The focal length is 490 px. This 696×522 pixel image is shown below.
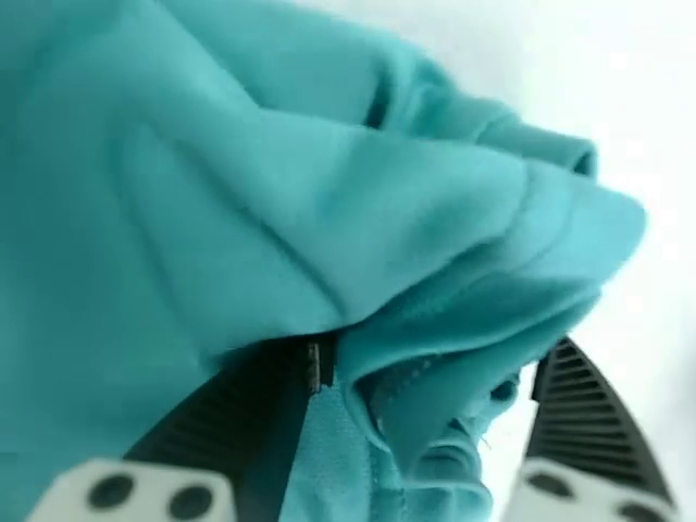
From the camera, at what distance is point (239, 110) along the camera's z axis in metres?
0.097

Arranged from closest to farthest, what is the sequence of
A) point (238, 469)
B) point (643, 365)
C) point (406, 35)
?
point (238, 469)
point (406, 35)
point (643, 365)

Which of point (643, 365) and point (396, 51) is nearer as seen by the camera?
point (396, 51)

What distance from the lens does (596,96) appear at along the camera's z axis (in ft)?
0.347

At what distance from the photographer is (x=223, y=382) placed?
0.335 ft

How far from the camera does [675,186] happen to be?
0.372 ft

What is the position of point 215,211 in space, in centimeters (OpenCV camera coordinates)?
(-3.1, -1.1, 10.4)

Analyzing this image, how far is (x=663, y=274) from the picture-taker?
123 millimetres

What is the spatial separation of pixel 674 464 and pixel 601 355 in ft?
0.164

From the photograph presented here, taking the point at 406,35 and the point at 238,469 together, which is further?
the point at 406,35

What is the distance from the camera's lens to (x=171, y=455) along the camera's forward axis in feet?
0.270

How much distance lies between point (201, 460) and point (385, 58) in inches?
3.25

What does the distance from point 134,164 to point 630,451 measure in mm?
108

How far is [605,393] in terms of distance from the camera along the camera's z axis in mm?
96

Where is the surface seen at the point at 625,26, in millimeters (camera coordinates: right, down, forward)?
(54, -48, 100)

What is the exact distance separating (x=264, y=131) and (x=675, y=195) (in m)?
0.094

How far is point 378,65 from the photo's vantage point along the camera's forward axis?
0.100 meters
